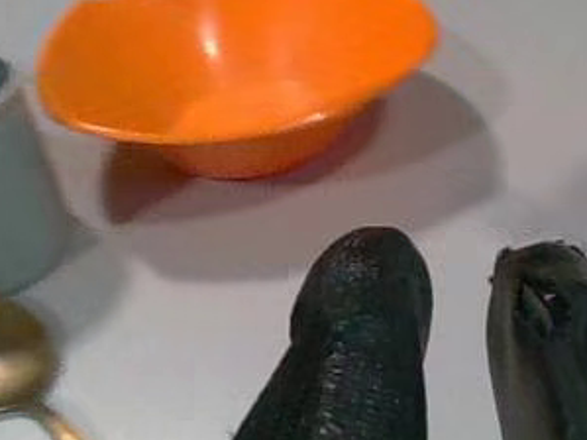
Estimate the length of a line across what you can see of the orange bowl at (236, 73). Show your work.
Physical span: about 17.1 cm
Endpoints: (50, 111), (435, 34)
Span in the image = sqrt((435 - 50)^2 + (111 - 34)^2) = 393 px
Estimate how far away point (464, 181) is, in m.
0.371
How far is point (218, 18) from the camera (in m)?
0.445
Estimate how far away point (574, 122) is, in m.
0.403
